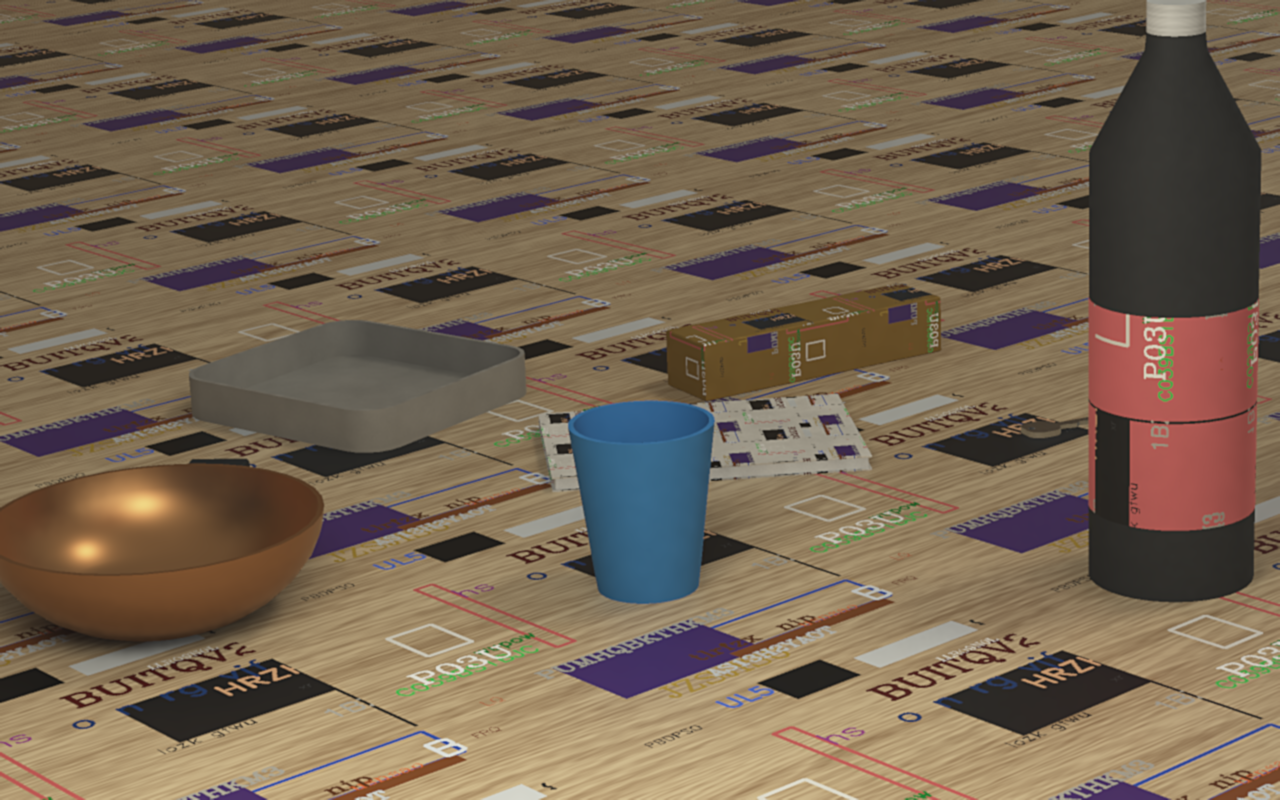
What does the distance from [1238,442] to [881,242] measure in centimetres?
80.6

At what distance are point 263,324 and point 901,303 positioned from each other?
0.479 m

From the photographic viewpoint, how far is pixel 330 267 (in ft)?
7.745

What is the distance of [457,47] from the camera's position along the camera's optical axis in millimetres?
3265

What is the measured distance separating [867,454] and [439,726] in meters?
0.440

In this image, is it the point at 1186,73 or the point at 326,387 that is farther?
the point at 326,387

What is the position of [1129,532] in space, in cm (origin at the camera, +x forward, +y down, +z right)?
(159.4, 7.0, 25.7)

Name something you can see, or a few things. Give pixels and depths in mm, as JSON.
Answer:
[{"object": "key", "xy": [1049, 427], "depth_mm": 1882}, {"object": "cup", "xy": [644, 495], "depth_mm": 1599}]

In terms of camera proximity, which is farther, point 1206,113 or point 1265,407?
point 1265,407

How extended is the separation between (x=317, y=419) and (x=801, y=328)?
1.074 feet

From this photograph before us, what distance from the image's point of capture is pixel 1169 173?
1529 millimetres

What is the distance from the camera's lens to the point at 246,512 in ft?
5.570

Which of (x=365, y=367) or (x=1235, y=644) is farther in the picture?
(x=365, y=367)

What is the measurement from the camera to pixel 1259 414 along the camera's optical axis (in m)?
1.901

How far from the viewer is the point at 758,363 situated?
1990 mm

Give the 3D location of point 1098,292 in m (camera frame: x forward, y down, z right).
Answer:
(1.577, -0.056, 0.238)

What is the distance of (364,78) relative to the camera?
3115 mm

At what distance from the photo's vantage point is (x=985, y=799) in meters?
1.370
